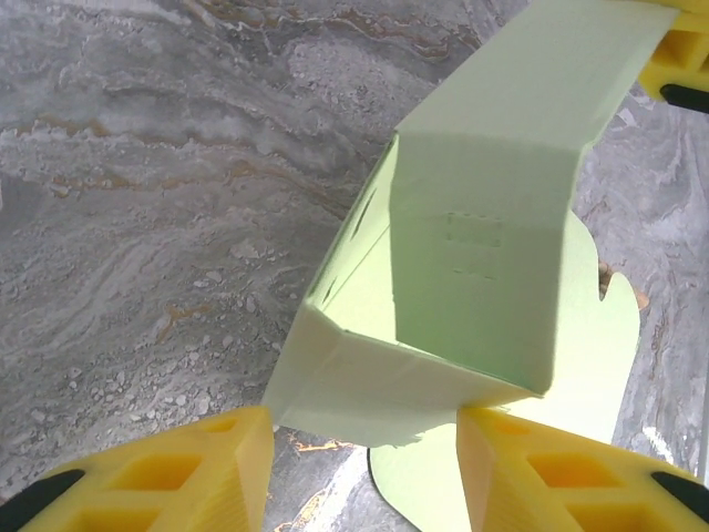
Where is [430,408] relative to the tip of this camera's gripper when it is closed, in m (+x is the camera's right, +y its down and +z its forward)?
(0.014, -0.005, 0.000)

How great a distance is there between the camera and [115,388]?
5.25 inches

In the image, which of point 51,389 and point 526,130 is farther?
point 51,389

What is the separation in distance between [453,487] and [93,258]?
6.84 inches

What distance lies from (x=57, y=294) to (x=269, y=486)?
3.71 inches

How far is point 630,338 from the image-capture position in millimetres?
320

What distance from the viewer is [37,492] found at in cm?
5.9

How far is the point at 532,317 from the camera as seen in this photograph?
7.7 cm

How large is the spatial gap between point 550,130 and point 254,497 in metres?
0.084

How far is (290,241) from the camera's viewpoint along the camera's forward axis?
7.09 inches

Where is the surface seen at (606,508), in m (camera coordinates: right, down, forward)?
(0.033, 0.032, 0.057)

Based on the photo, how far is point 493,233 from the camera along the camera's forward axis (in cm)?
7.7

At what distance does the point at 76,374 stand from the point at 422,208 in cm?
11.5

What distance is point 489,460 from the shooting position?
0.235 feet

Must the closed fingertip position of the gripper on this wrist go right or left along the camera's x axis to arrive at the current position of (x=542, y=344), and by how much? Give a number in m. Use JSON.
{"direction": "right", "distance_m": 0.031}

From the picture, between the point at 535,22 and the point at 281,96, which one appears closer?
the point at 535,22

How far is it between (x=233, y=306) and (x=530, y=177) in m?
0.119

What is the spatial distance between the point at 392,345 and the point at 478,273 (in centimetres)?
2.2

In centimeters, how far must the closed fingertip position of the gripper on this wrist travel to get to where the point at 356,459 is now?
9.1

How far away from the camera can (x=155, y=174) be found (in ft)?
0.509

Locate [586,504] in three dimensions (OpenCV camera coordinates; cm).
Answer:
(3.0, 3.1, 5.7)

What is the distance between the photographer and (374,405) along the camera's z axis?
0.096 metres

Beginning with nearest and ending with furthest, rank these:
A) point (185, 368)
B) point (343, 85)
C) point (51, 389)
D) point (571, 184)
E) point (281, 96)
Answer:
point (571, 184), point (51, 389), point (185, 368), point (281, 96), point (343, 85)

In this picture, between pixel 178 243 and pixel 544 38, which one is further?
pixel 178 243

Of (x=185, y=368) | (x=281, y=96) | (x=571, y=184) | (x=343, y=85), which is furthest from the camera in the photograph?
(x=343, y=85)

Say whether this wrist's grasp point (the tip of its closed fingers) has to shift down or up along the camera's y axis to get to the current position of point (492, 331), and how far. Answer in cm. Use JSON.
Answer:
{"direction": "up", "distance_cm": 2.3}

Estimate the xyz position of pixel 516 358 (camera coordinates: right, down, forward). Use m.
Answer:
(0.029, 0.017, 0.081)
